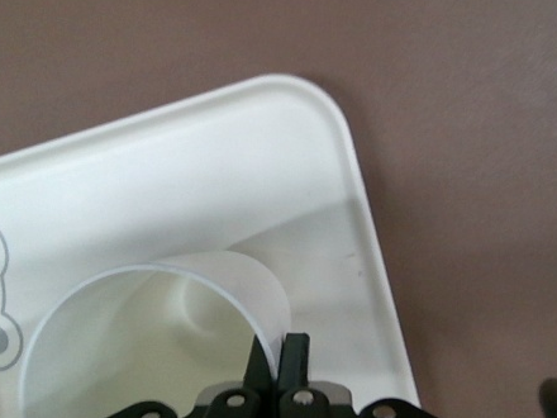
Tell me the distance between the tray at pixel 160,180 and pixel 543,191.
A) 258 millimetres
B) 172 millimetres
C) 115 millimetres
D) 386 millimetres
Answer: B
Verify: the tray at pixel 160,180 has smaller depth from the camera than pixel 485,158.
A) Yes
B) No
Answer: B
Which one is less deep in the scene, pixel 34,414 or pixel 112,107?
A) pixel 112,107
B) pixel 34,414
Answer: B
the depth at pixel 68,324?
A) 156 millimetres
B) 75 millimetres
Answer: A
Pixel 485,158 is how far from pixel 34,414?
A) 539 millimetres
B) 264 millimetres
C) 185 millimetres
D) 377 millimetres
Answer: C
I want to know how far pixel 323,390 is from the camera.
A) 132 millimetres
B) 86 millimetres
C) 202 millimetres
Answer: A
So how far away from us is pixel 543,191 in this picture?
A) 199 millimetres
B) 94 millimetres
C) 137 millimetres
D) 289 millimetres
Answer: A
